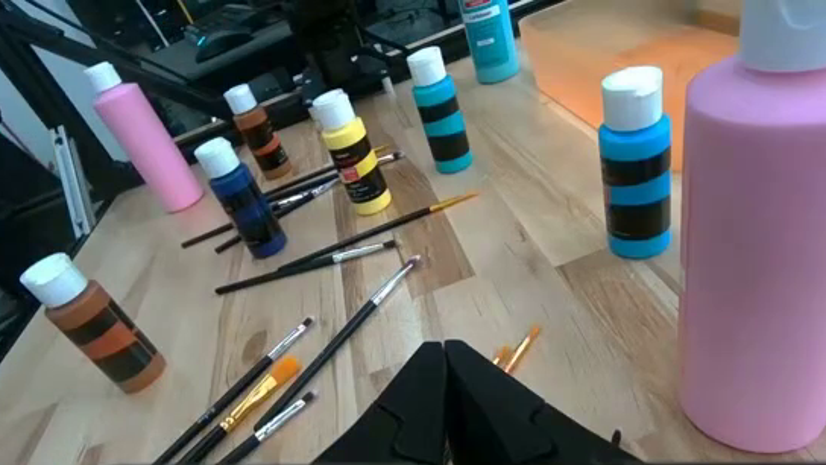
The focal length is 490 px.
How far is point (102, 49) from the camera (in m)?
0.608
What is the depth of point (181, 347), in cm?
35.8
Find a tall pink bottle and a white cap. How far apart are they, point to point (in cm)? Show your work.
Tall pink bottle: pixel (122, 105), depth ≈ 49.4 cm
White cap: pixel (633, 84), depth ≈ 22.9 cm
Offset across the image ≈ 40.1 cm
Depth offset = 49.4 − 22.9 = 26.5 cm
Distance = √(offset across the image² + depth offset²) = √(40.1² + 26.5²) = 48.1 cm
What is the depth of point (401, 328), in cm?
30.0
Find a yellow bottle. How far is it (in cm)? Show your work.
Position in the image: (343, 129)
Edges: (328, 93), (375, 212)
Span in pixels = √((375 − 328)² + (212 − 93)²) = 128 px
Real span ≈ 9.9 cm
Depth = focal length × real span / span in pixels = 490 × 9.9 / 128 = 37.9 cm
